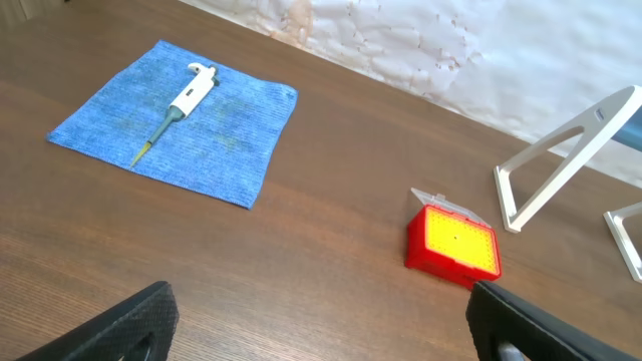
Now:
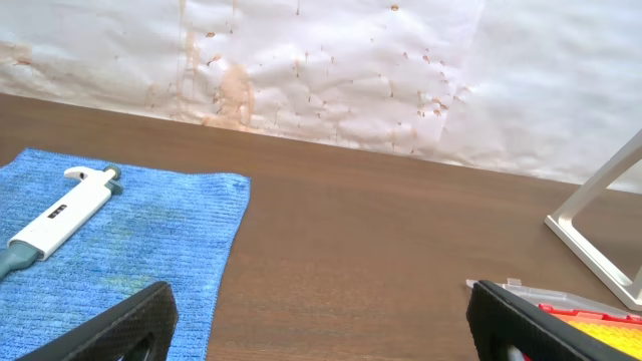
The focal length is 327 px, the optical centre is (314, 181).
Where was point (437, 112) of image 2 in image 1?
[451, 68]
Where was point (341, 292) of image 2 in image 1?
[336, 174]
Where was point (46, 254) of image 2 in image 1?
[186, 116]
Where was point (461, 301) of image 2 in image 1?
[403, 197]
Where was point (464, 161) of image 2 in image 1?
[462, 111]
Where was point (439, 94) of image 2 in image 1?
[457, 54]
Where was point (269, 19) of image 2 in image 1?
out of view
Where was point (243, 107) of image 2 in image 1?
[302, 30]
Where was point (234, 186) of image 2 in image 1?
[286, 95]
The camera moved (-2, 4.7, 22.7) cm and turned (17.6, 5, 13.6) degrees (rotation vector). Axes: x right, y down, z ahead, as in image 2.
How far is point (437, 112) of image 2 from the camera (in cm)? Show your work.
Same point in image 1: (451, 68)
Lens distortion: small
Corrected for the turn = (451, 68) rotated by (-17.6, -5, -13.6) degrees = (395, 151)
Shift in x = 395 - 437 = -42 px
Pixels from centre = 395 - 314 = 81 px
Depth = (focal length * move right - pixels from centre * move ahead) / shift = (327 * (-2) - 81 * 22.7) / (-42) = (-654 - 1838.7) / (-42) = -2492.7 / (-42) = 59.3 cm
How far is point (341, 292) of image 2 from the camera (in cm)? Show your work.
Same point in image 1: (336, 174)
Lens distortion: small
Corrected for the turn = (336, 174) rotated by (-17.6, -5, -13.6) degrees = (318, 274)
Shift in x = 318 - 341 = -23 px
Pixels from centre = 318 - 314 = 4 px
Depth = (focal length * move right - pixels from centre * move ahead) / shift = (327 * (-2) - 4 * 22.7) / (-23) = (-654 - 90.8) / (-23) = -744.8 / (-23) = 32.4 cm
